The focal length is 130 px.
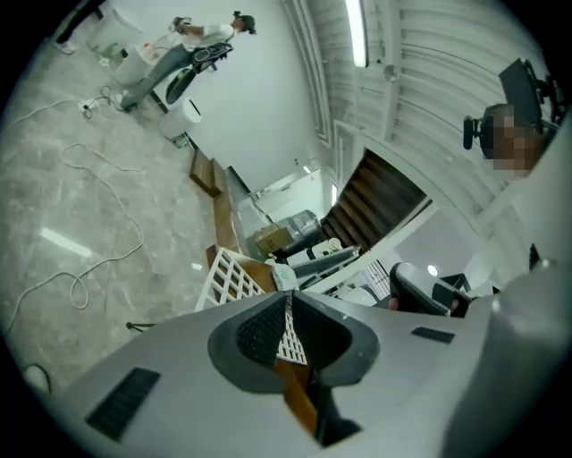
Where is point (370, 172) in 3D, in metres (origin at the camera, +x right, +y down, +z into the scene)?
(1.537, -1.050, 2.197)

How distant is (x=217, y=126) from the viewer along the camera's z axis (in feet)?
6.370

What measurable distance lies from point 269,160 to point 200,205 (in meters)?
2.057

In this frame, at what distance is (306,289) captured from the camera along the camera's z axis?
4.333ft

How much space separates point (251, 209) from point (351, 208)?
7.340 ft

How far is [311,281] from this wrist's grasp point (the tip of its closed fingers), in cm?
135.5

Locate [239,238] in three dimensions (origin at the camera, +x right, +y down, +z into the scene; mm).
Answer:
(-593, 126, 1594)

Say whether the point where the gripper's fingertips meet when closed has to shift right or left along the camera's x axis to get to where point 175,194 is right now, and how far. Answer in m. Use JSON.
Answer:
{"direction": "left", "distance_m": 1.217}

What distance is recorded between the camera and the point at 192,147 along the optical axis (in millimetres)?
1991

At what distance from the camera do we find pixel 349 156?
257.5cm

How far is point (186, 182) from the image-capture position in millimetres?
1461

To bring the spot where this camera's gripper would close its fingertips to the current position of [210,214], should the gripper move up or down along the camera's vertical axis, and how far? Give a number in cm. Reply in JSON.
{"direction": "up", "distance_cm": 25.0}

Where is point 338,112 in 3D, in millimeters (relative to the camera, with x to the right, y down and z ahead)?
(1018, -2370, 2160)

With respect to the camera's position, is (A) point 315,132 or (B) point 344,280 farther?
(A) point 315,132

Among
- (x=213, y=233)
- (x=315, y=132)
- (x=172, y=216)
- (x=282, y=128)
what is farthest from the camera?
(x=315, y=132)

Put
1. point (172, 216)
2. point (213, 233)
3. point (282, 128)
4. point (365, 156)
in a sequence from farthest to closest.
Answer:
point (282, 128)
point (365, 156)
point (213, 233)
point (172, 216)

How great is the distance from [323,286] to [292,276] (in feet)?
3.132

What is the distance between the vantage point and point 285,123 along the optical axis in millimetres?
2429

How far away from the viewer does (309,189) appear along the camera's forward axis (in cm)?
412.5

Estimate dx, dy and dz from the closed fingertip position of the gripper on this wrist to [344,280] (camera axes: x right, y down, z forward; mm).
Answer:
(562, 479, 1153)

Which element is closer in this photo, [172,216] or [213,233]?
[172,216]

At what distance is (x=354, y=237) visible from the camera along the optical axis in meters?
2.740

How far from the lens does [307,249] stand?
7.213 feet

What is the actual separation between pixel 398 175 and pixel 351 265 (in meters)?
1.692

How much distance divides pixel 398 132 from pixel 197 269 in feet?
10.039

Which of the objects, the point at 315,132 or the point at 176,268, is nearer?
the point at 176,268

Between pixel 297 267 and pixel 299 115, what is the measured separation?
2.991 m
